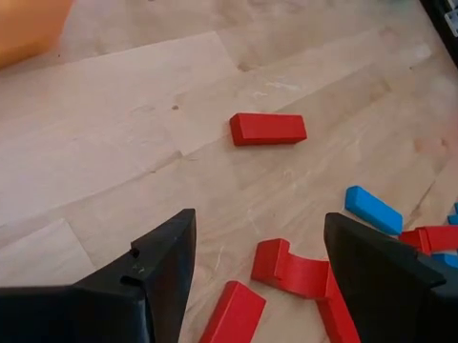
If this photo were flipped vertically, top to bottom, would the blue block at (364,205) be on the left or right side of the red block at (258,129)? Right
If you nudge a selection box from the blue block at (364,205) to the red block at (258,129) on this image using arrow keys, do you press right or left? Left
